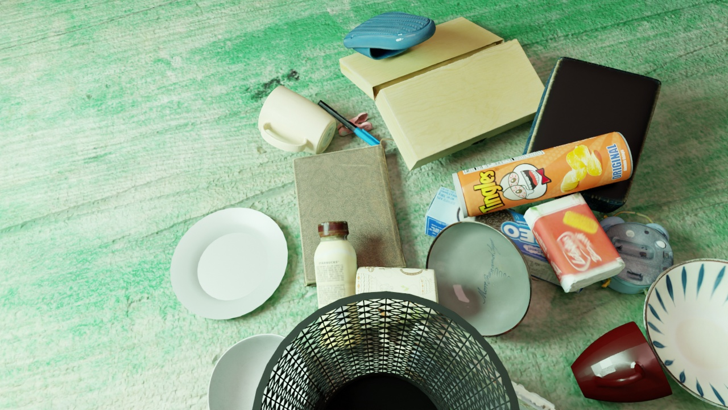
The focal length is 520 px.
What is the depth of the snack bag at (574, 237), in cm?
65.7
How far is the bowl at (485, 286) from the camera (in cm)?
67.6
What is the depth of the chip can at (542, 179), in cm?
67.4
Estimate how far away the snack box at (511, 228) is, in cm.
71.7
